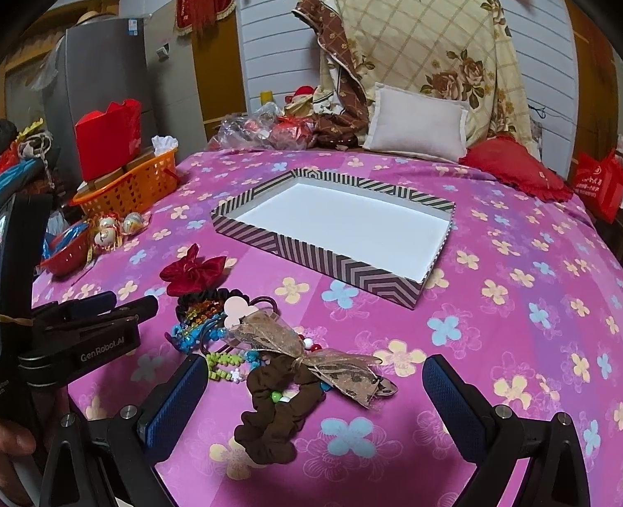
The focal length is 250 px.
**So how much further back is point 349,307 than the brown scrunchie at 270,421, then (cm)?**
~10.5 centimeters.

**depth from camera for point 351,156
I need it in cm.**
~73.0 centimeters.

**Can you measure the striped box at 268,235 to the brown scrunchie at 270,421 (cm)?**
~22.0 centimeters.

